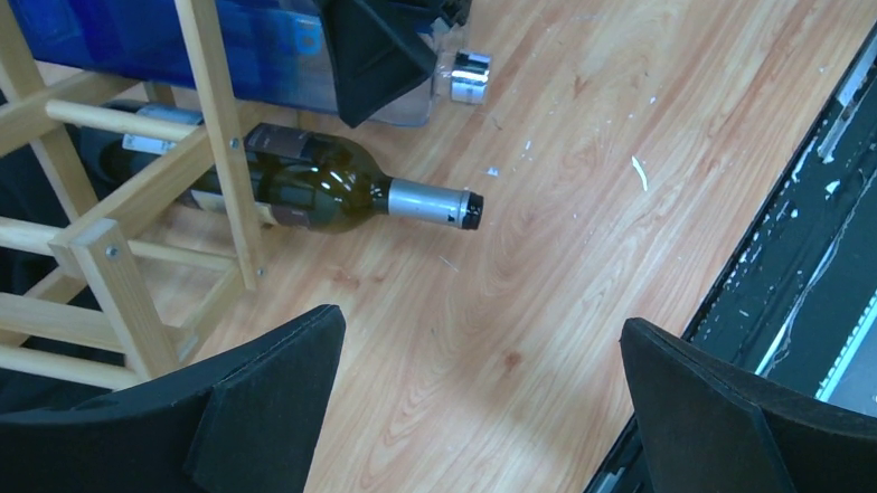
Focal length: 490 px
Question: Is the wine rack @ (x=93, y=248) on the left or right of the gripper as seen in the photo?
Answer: left

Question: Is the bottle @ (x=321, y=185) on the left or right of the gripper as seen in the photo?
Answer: left

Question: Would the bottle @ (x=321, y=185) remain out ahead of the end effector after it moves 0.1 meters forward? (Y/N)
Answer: Y

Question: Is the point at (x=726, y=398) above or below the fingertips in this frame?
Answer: below

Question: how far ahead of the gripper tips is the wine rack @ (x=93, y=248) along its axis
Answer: 5.1 centimeters

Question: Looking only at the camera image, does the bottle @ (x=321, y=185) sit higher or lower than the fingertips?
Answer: higher

